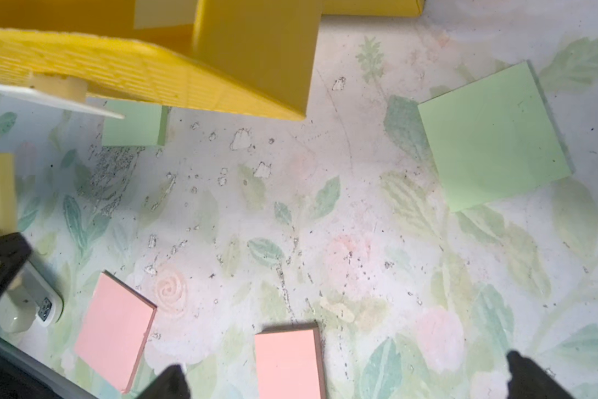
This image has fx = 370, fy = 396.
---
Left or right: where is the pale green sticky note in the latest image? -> Right
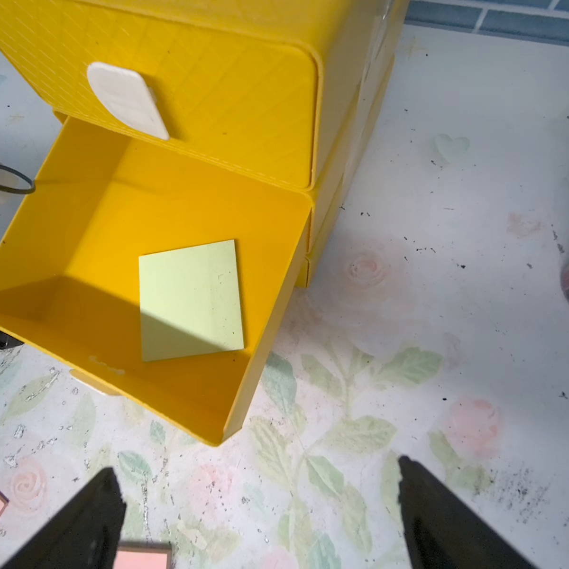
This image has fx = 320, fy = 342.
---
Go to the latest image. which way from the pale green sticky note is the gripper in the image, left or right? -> Right
